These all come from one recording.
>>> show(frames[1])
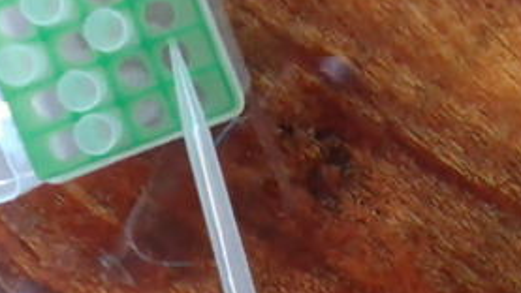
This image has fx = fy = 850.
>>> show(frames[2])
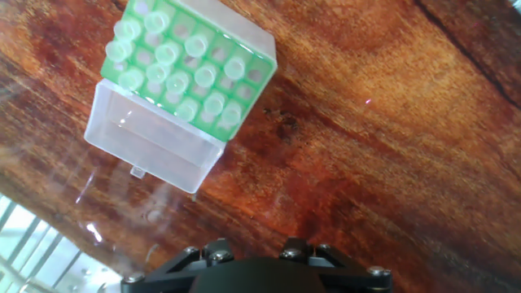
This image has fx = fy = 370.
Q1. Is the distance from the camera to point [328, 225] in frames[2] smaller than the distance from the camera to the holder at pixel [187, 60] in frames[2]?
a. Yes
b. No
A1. b. No

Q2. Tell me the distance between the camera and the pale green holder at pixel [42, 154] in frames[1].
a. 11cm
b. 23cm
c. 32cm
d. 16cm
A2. c. 32cm

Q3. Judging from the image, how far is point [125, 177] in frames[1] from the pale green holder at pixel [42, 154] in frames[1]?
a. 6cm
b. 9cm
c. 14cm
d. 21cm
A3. c. 14cm

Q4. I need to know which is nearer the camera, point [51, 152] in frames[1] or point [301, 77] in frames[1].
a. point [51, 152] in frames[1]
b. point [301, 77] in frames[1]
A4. a. point [51, 152] in frames[1]

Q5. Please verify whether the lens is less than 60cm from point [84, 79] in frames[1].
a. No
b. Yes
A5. b. Yes

